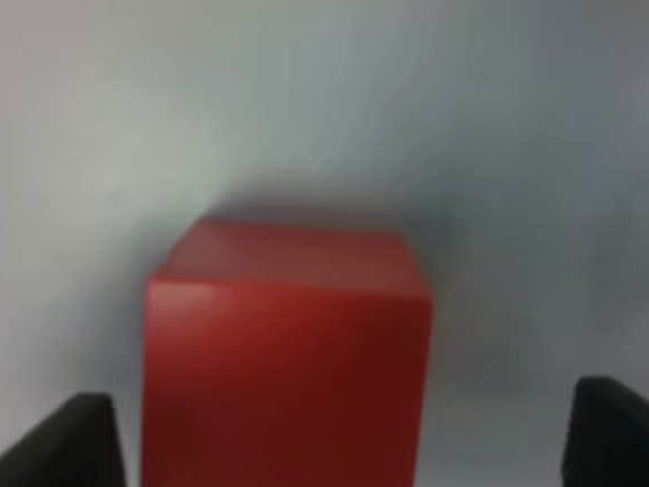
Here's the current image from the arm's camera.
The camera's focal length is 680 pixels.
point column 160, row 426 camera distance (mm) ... 98
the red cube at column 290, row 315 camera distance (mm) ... 96
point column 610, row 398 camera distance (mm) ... 106
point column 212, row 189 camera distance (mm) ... 125
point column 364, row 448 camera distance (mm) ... 101
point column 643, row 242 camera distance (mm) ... 128
